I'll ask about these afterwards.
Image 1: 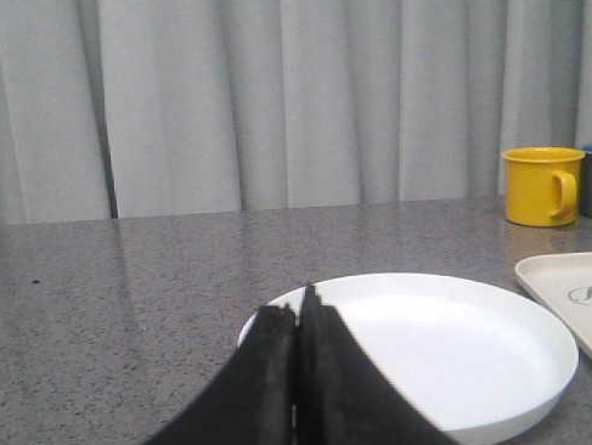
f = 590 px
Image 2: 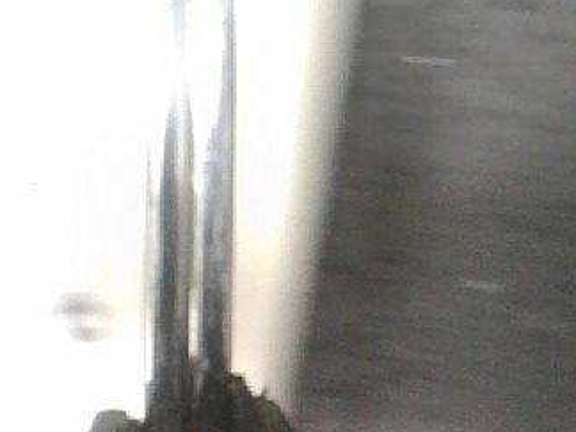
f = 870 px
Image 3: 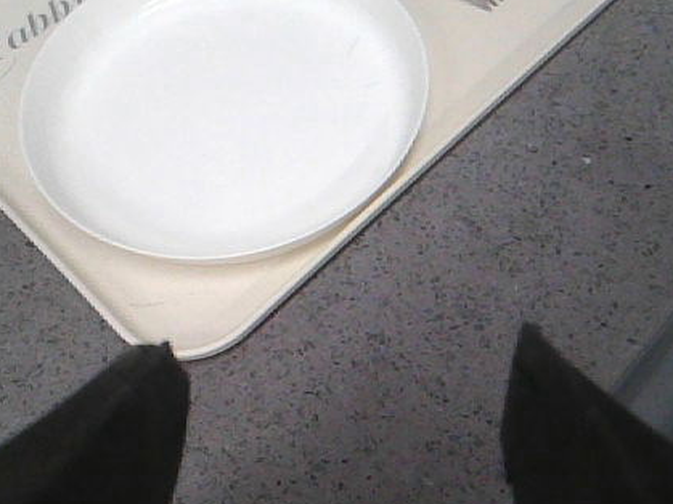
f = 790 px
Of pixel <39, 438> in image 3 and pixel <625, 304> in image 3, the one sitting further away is pixel <625, 304> in image 3.
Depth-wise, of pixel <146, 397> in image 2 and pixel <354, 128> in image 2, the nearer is pixel <146, 397> in image 2.
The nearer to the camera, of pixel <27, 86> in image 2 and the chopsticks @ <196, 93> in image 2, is the chopsticks @ <196, 93> in image 2.
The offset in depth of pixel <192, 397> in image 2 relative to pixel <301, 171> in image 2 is -6.5 centimetres.
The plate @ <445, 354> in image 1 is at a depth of 35.8 centimetres.
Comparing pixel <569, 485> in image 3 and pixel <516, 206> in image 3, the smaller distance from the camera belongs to pixel <569, 485> in image 3.
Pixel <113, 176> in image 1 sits 72.3 centimetres from the camera.
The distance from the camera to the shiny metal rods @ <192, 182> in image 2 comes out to 10.6 centimetres.
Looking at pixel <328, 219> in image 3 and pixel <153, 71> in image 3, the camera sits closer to pixel <328, 219> in image 3.
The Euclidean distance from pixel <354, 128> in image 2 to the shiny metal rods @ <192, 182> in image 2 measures 7.1 centimetres.
